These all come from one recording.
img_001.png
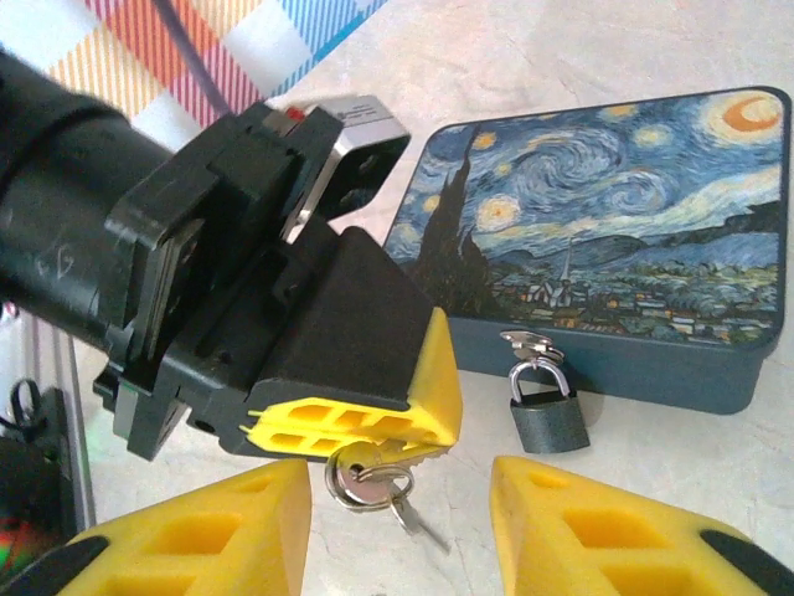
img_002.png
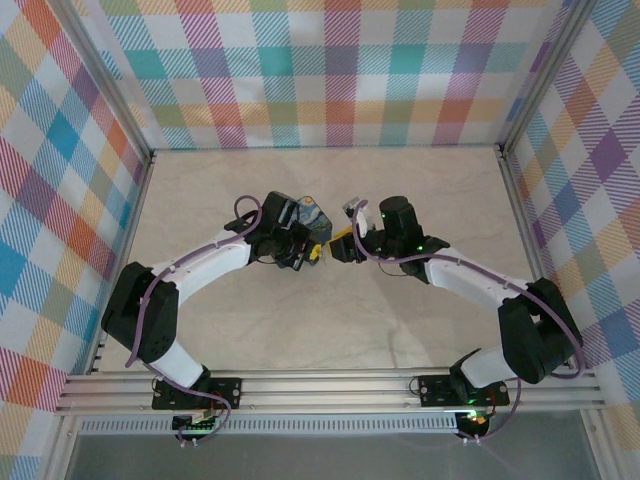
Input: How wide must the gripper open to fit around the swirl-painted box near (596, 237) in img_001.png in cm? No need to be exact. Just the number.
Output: 17
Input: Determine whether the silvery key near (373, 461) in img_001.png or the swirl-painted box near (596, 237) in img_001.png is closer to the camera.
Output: silvery key
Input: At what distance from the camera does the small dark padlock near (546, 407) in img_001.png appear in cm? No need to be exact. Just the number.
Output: 23
